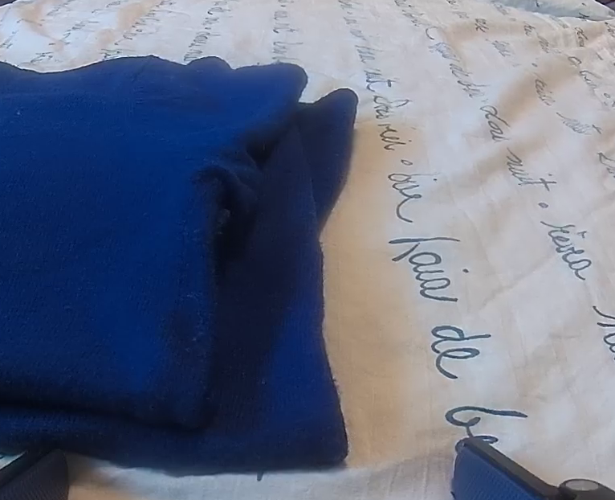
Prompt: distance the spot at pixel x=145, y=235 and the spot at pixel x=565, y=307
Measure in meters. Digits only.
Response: 0.147

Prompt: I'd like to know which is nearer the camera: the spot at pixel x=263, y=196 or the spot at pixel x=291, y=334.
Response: spot at pixel x=291, y=334

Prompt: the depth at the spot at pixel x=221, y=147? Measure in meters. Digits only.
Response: 0.211

